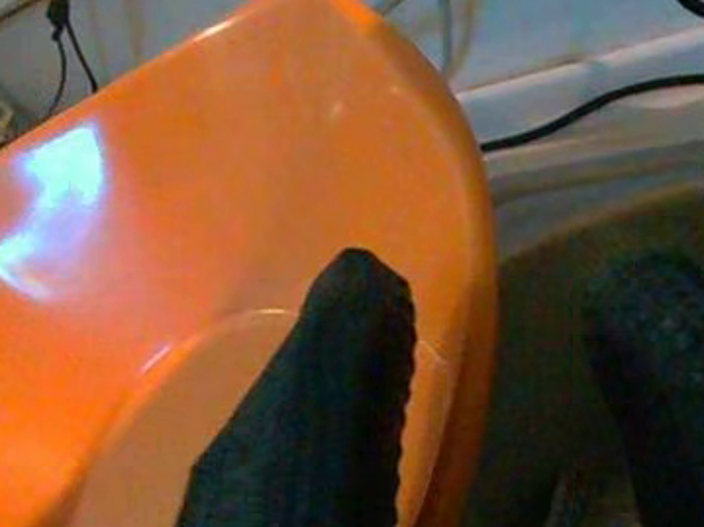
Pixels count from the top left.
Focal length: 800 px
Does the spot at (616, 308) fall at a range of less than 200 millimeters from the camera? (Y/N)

Y

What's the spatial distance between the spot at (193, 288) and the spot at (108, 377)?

It's about 40 millimeters.

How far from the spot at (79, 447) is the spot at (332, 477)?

Estimated: 203 millimeters.

